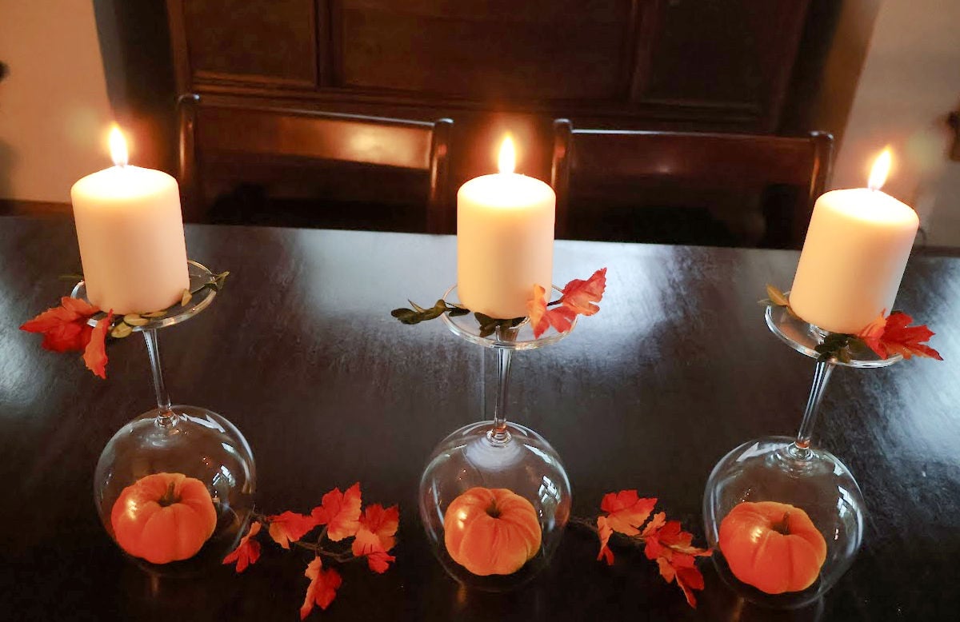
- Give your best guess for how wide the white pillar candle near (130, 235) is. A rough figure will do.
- around 7cm
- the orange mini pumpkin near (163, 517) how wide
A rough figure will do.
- around 8cm
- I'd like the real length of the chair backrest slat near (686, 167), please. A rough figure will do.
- around 38cm
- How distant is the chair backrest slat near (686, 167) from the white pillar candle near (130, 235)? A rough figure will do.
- around 96cm
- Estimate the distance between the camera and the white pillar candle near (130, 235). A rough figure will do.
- around 81cm
